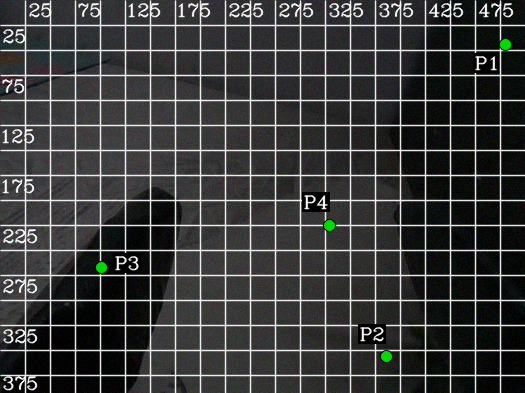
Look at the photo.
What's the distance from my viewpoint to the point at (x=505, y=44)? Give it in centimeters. 64.8 cm
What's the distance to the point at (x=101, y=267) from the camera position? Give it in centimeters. 6.1 cm
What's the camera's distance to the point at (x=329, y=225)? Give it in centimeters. 46.4 cm
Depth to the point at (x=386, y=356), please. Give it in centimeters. 33.1 cm
